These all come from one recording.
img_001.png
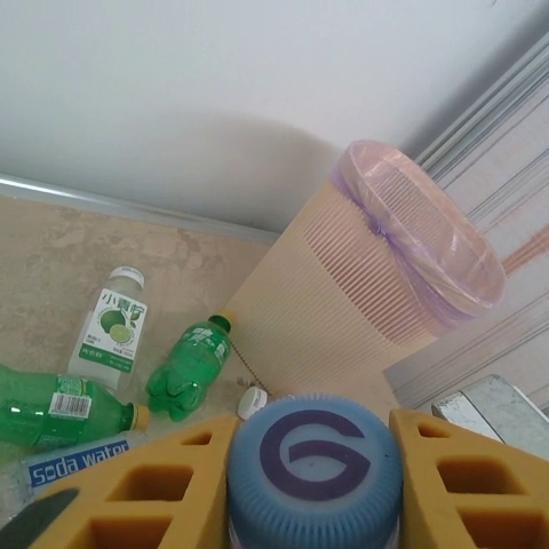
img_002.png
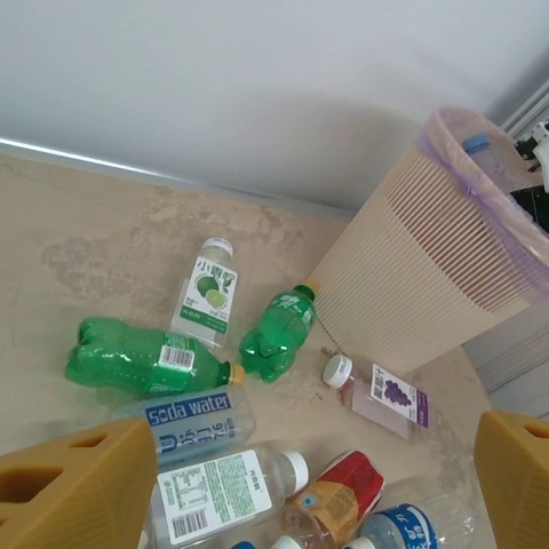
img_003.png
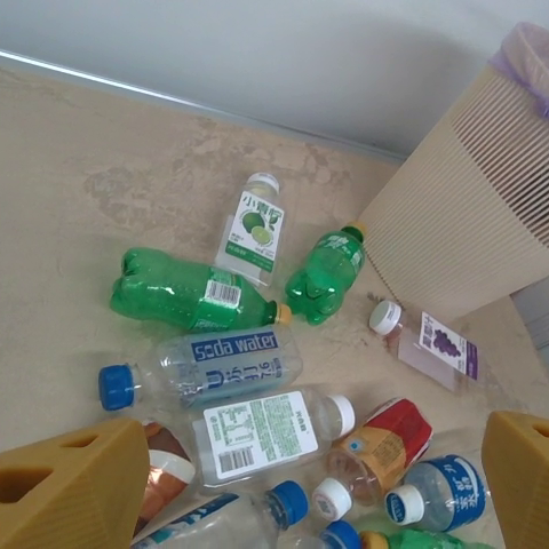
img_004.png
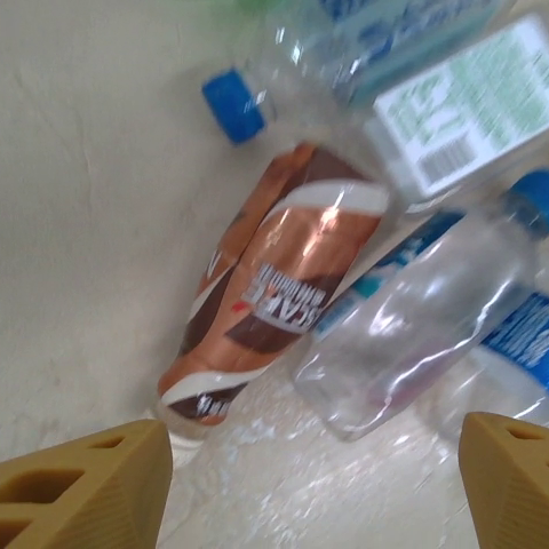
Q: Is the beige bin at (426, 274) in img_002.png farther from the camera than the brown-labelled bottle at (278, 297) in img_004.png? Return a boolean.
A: True
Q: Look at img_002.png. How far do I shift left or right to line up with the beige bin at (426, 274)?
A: 133 millimetres to the right.
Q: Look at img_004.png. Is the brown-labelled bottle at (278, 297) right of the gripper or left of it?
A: Left.
